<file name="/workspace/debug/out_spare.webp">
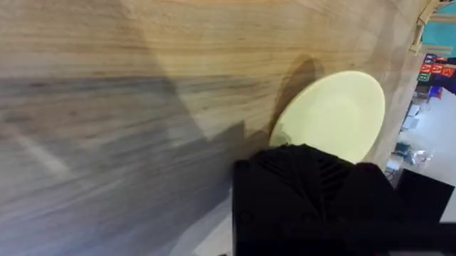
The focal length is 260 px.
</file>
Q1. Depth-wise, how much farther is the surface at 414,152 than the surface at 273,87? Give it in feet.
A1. 6.8 feet

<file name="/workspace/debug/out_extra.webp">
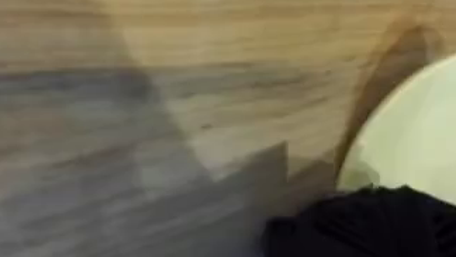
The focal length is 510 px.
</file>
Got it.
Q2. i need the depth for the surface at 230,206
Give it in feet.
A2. 0.5 feet

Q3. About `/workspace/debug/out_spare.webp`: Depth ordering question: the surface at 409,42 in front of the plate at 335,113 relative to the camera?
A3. No

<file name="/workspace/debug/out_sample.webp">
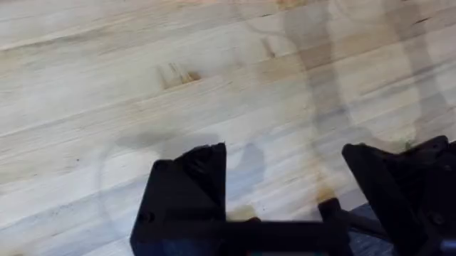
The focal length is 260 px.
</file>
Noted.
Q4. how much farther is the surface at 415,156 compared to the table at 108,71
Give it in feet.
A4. 0.4 feet

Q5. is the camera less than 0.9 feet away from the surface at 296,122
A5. No

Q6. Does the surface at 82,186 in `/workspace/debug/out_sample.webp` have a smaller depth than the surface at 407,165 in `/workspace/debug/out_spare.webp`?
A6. Yes

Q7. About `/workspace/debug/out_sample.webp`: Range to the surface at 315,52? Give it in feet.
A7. 1.8 feet

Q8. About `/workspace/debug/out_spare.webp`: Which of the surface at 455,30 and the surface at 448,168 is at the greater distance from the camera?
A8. The surface at 448,168

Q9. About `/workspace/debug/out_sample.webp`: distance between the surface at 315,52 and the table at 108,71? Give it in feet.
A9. 1.4 feet

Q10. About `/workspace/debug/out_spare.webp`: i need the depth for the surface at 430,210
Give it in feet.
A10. 6.9 feet

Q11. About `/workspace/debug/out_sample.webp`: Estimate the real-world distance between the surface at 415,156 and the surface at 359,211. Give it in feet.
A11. 0.6 feet

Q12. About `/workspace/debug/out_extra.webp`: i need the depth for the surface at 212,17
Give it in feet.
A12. 0.4 feet

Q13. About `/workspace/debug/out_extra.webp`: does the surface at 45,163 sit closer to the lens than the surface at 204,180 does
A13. Yes

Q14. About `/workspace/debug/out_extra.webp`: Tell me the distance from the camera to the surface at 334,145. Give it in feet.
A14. 0.6 feet

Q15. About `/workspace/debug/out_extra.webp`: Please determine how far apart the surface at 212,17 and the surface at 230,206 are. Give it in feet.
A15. 0.2 feet

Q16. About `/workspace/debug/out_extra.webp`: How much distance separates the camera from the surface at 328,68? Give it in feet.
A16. 0.6 feet

